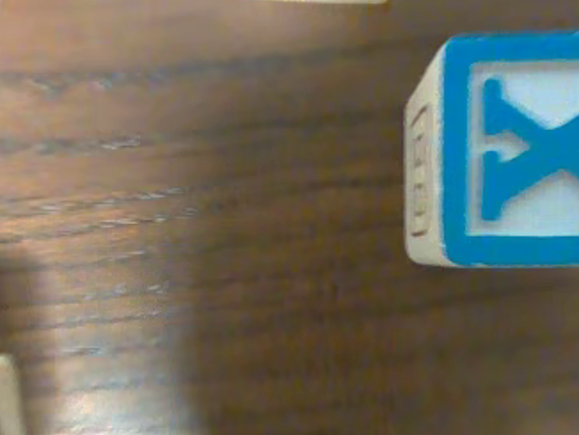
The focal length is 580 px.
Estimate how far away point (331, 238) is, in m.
0.108
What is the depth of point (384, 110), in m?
0.105
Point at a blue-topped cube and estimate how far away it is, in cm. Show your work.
Position in the image: (544, 110)
Edge pixels: (544, 34), (544, 265)
Apparent span = 265 - 34 = 231 px
True span ≈ 3.0 cm
Distance from the camera = focal length · true span / apparent span = 580 · 3.0 / 231 = 7.5 cm
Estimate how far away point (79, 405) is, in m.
0.113
